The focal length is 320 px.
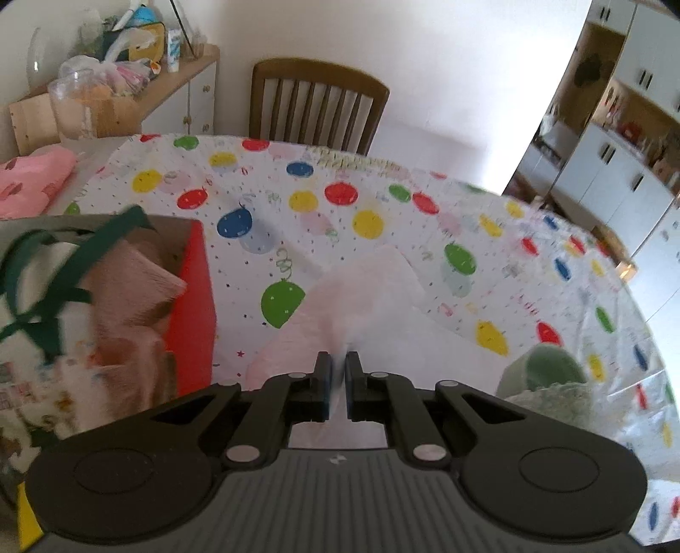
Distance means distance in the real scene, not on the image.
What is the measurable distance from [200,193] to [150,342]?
28.1 centimetres

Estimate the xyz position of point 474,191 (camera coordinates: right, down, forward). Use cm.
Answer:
(24.1, -16.1, 50.4)

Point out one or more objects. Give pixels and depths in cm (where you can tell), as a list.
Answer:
- balloon-print tablecloth (383, 221): 38.1 cm
- white paper napkin (366, 298)
- red box (194, 306): 16.0 cm

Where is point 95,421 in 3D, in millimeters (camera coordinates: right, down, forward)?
(-104, 60, 98)

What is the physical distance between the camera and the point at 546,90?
0.90 metres

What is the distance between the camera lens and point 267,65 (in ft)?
2.69

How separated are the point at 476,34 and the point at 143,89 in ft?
3.41

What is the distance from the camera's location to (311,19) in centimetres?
74.7

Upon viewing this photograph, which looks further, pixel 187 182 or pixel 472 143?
pixel 472 143

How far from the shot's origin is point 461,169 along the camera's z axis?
1228 mm

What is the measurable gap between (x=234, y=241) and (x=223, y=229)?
2.2 centimetres

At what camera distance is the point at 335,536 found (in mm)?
38

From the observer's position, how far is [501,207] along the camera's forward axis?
0.50 m

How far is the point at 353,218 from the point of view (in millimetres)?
376

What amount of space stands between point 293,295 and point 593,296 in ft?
1.61

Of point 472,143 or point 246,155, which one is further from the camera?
point 472,143

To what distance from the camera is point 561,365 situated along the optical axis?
0.22 metres

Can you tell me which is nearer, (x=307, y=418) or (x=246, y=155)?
(x=307, y=418)
